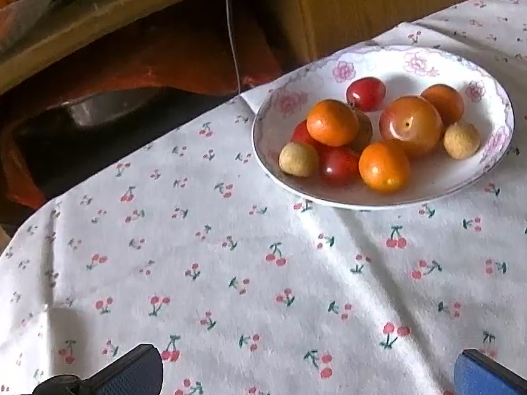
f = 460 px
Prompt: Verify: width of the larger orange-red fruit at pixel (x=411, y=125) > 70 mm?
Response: no

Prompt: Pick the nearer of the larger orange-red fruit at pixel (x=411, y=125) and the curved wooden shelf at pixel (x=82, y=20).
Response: the larger orange-red fruit

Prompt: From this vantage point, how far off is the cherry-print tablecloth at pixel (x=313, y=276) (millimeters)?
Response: roughly 265 mm

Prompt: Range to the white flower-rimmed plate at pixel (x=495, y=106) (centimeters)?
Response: roughly 28.3 cm

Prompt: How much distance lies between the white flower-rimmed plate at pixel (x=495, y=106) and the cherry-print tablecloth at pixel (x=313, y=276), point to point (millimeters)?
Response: roughly 170 mm

